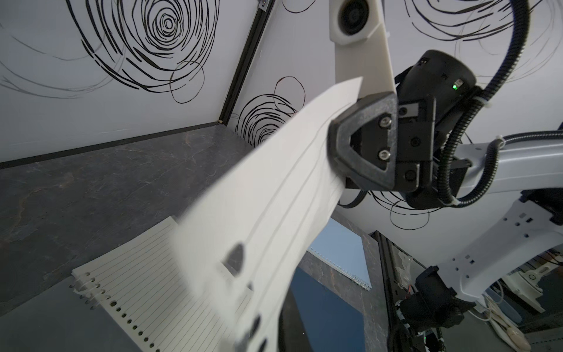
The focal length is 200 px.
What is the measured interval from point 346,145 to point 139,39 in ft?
1.615

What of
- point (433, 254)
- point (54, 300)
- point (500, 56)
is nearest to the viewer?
point (54, 300)

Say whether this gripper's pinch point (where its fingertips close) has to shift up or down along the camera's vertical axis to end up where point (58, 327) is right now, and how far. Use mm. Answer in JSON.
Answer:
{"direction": "down", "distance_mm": 98}

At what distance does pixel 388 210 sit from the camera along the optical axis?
0.710 m

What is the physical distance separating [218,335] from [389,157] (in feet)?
0.992

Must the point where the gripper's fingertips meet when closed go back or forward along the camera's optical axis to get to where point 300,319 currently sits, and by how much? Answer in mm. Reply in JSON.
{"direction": "back", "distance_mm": 26}

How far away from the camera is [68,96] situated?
34.5 centimetres

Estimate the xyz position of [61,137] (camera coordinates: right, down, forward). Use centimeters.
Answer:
(-40.7, -7.1, 36.7)

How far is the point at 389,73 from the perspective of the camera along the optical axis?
0.140m

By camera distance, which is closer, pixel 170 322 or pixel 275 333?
pixel 275 333

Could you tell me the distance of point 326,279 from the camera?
45.1cm

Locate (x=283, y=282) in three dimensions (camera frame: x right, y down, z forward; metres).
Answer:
(0.002, 0.039, 0.079)

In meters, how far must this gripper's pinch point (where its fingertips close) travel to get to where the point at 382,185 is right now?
0.092

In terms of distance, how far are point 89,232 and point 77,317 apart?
10.8 centimetres

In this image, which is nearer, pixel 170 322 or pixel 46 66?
pixel 170 322

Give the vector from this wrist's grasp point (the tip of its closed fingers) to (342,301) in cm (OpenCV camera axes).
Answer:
(13.3, 19.7, 32.5)

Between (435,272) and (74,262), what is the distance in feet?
2.090

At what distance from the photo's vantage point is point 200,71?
1.872 ft

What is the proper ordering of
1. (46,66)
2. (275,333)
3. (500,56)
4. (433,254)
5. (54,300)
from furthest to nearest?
1. (433,254)
2. (500,56)
3. (46,66)
4. (54,300)
5. (275,333)

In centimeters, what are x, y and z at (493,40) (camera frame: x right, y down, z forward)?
(53.5, -32.3, 49.2)

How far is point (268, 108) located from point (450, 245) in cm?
78.9

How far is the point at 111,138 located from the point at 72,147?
2.80 inches

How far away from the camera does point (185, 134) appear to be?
583mm

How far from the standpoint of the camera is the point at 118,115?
0.438 m

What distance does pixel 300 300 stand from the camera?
37.5 centimetres

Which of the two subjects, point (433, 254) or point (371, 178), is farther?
point (433, 254)

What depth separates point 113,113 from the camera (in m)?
0.428
